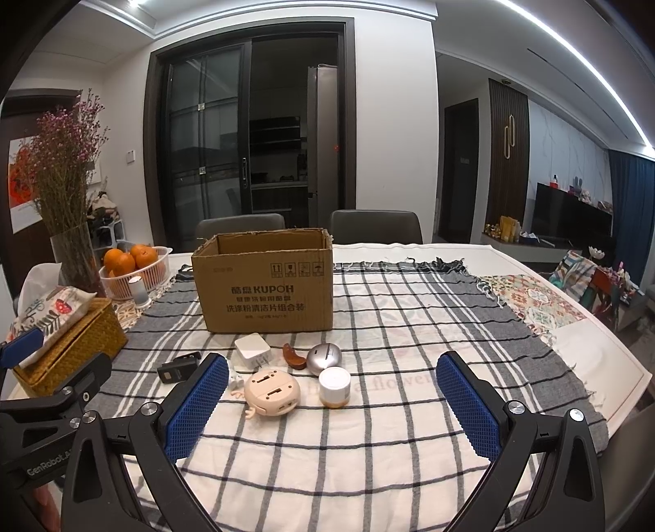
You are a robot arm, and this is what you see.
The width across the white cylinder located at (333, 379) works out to 3.7 cm.
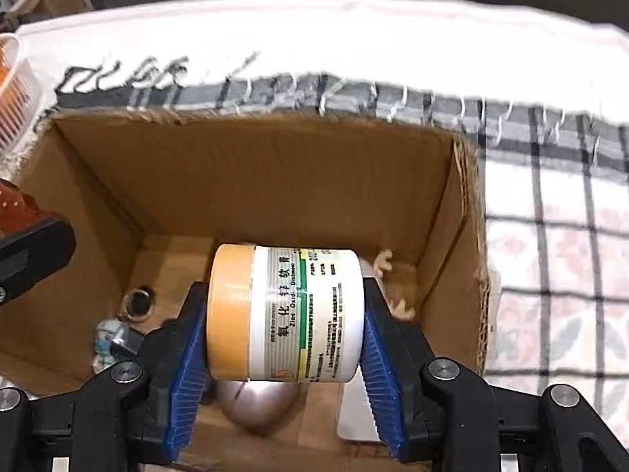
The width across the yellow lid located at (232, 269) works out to 1.1 cm.
